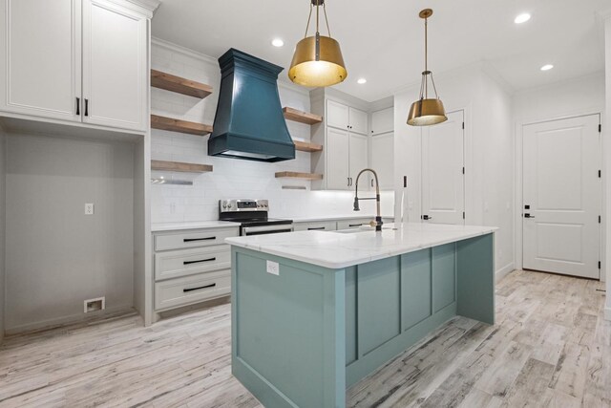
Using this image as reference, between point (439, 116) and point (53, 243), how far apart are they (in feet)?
11.9

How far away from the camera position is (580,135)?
435 cm

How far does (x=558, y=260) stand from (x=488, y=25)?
3599 mm

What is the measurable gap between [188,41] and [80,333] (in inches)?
123

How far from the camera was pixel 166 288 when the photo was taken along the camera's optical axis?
2932 mm

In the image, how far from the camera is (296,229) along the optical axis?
157 inches

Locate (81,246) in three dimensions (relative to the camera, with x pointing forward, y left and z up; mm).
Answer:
(2943, 2149, -412)

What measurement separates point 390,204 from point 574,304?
3001mm

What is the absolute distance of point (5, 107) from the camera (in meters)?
2.17

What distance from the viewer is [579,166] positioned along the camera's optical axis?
14.3ft

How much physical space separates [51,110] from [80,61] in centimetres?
47

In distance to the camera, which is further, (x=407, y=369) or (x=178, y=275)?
(x=178, y=275)

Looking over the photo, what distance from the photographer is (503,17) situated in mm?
2990

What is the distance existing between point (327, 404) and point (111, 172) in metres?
2.93

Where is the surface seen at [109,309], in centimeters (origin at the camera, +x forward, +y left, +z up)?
(308, 197, -106)

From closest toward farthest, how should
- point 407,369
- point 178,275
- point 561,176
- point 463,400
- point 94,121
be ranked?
point 463,400 → point 407,369 → point 94,121 → point 178,275 → point 561,176

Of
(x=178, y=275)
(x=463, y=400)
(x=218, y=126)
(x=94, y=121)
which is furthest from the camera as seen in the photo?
(x=218, y=126)

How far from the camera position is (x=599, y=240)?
4234 mm

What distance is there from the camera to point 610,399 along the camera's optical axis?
1.76 metres

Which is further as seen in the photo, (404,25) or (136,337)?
(404,25)

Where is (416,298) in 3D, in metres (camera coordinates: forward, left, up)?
(2.42, -0.88, -0.75)

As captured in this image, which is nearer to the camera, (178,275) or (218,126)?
(178,275)

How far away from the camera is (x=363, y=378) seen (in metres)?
1.98
